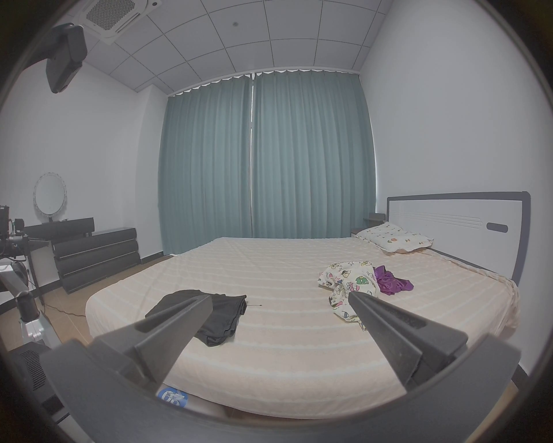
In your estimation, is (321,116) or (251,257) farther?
(321,116)

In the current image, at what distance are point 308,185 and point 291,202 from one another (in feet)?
1.011

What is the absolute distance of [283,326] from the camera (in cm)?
39.5

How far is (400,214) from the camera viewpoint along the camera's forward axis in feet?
4.165

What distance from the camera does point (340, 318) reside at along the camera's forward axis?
1.346 ft

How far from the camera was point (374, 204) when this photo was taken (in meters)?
1.810

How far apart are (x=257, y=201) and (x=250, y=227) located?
0.373m

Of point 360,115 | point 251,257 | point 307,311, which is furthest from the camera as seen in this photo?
point 360,115

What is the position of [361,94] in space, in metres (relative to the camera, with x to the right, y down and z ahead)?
(1.266, -1.910, 1.610)

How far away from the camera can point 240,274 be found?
759 millimetres

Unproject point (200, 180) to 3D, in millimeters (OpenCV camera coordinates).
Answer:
(-1108, -616, 2006)

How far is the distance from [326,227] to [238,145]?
1632 mm

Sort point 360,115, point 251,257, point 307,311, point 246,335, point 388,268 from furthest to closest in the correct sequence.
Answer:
point 360,115 → point 251,257 → point 388,268 → point 307,311 → point 246,335

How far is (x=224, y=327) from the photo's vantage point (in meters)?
0.360

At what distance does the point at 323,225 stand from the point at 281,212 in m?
0.571

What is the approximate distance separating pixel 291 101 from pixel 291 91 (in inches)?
7.38

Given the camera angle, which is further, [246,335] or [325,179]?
[325,179]

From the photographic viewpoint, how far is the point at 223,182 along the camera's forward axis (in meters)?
1.980

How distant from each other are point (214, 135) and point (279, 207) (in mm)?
1428

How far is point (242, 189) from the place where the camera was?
77.31 inches

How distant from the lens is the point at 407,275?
603mm

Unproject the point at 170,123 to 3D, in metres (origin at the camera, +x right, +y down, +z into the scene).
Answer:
(-1.822, -1.710, 1.943)
